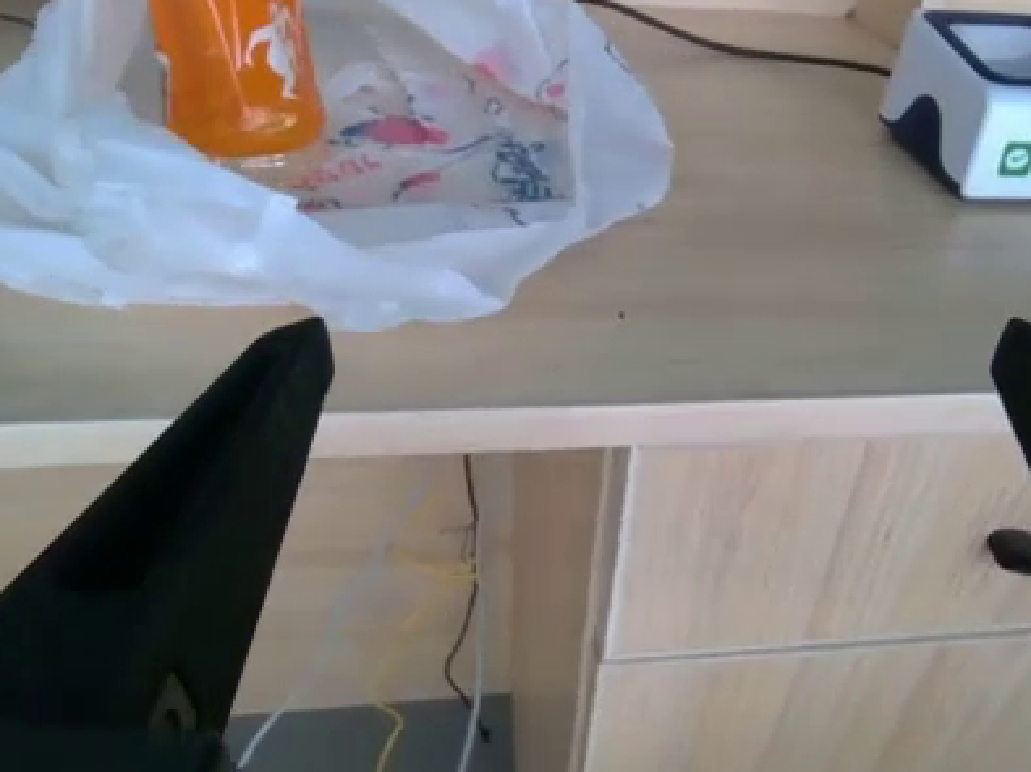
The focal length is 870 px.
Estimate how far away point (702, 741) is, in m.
0.45
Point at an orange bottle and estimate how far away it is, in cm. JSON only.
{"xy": [244, 100], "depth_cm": 37.0}
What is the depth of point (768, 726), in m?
0.45
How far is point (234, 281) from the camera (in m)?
0.31
